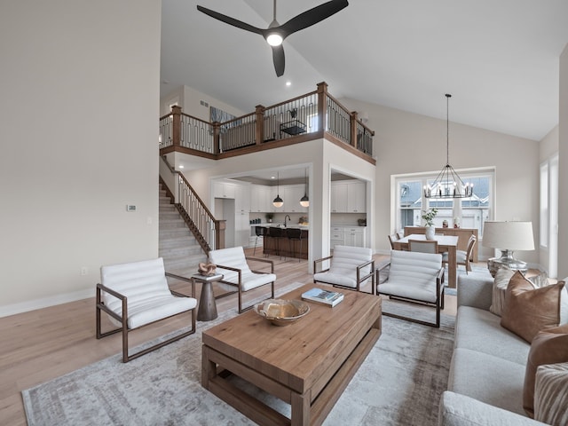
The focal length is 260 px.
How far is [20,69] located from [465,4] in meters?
5.36

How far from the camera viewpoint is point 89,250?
13.0 ft

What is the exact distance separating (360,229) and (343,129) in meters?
3.09

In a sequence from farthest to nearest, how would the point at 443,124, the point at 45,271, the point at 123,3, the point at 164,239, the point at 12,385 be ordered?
the point at 443,124, the point at 164,239, the point at 123,3, the point at 45,271, the point at 12,385

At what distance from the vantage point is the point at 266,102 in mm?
9336

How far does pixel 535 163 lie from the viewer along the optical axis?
594 cm

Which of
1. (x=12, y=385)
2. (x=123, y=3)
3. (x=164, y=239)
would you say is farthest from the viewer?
(x=164, y=239)

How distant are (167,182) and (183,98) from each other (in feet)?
9.98

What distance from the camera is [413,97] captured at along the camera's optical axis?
239 inches

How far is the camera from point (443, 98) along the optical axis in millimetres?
5480

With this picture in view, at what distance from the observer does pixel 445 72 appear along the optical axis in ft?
14.1

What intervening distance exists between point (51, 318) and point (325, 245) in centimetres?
432

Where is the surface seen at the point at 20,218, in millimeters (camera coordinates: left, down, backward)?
(3416, 75, -3396)

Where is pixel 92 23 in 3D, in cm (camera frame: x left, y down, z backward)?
(289, -287, -396)

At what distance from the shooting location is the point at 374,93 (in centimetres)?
693

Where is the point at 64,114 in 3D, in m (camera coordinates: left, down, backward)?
(3.13, -1.41, -3.72)

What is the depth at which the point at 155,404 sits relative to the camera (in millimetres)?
1771

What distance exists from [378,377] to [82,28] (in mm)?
5761

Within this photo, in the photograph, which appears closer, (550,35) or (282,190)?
(550,35)

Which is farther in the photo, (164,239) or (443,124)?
(443,124)

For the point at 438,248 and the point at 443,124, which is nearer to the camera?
the point at 438,248

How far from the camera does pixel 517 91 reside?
157 inches

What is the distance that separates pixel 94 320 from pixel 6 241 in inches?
61.5
